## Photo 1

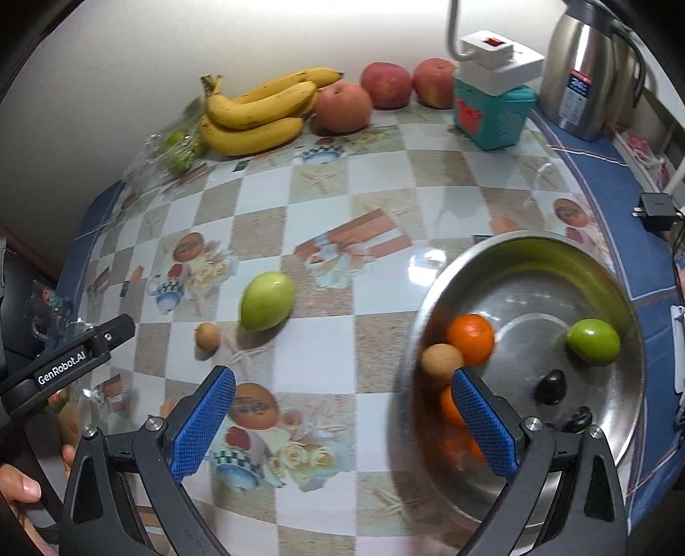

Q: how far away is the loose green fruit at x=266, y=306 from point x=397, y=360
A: 0.106 m
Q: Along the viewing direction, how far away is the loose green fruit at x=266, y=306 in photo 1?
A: 0.191 m
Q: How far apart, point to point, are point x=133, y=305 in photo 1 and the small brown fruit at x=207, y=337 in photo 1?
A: 0.176 m
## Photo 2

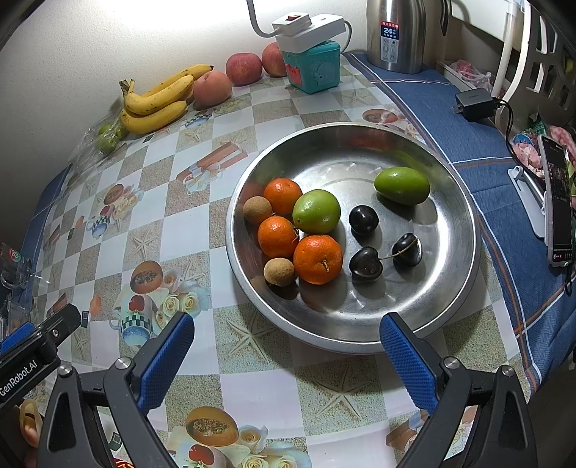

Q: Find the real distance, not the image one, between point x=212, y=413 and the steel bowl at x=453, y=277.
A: 0.243 m
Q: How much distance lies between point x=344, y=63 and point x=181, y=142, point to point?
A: 0.375 m
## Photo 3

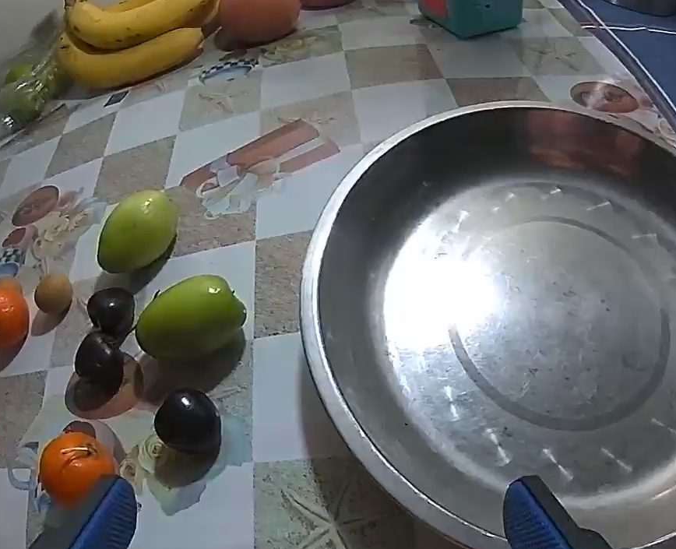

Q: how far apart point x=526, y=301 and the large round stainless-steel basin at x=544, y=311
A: 0.010 m
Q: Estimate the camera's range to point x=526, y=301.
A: 0.216 m
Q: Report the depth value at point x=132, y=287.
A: 0.266 m
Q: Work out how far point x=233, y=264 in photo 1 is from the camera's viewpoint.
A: 0.253 m
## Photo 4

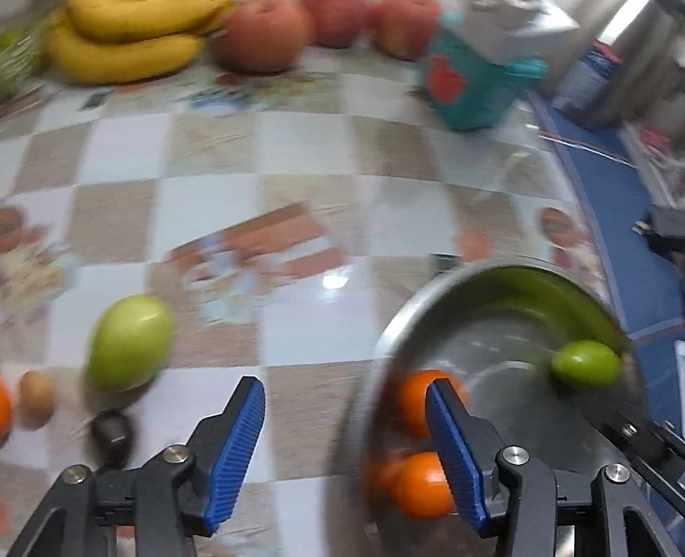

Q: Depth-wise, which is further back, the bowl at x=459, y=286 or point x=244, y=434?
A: the bowl at x=459, y=286
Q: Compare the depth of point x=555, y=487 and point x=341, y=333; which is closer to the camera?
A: point x=555, y=487
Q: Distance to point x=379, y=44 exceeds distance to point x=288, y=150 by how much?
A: 0.071 m
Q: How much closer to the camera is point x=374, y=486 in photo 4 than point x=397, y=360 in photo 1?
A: 0.035 m
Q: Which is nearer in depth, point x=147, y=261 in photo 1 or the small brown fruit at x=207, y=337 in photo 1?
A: the small brown fruit at x=207, y=337 in photo 1
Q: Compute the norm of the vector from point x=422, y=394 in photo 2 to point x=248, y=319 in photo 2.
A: 0.160 m
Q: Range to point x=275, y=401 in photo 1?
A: 0.196 m
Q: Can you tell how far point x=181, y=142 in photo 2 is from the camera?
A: 0.336 m
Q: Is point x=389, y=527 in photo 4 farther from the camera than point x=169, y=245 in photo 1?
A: nope
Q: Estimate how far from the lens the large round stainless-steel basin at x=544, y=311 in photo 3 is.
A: 0.212 m
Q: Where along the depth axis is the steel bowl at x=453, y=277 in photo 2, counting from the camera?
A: 0.161 m
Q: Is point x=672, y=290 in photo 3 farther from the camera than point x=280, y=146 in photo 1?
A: nope
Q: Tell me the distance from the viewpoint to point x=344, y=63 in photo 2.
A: 0.397 m
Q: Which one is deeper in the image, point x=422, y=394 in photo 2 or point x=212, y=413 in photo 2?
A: point x=212, y=413 in photo 2
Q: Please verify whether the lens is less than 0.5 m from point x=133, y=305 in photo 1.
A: yep
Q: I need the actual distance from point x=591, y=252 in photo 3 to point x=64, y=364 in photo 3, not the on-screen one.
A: 0.301 m
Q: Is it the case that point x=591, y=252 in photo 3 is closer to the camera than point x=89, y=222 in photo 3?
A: yep
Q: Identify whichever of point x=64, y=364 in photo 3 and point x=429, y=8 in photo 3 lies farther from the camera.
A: point x=429, y=8 in photo 3
